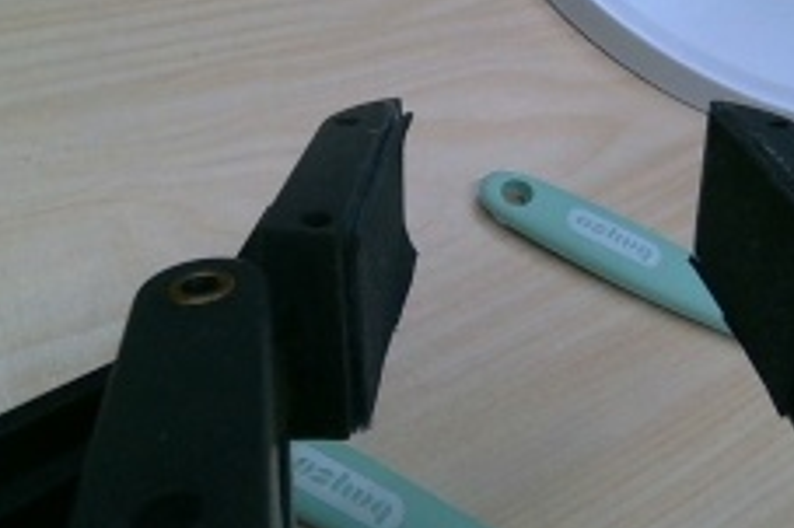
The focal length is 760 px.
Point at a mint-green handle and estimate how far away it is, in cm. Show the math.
Pixel: (561, 222)
Edges: (594, 273), (623, 217)
Span in the image = √((623 - 594)² + (273 - 217)²) = 63 px
Actual span ≈ 1.6 cm
Distance = focal length · actual span / span in the image = 760 · 1.6 / 63 = 19.3 cm
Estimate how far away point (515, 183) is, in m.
0.190
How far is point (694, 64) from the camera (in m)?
0.225
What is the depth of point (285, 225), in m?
0.078
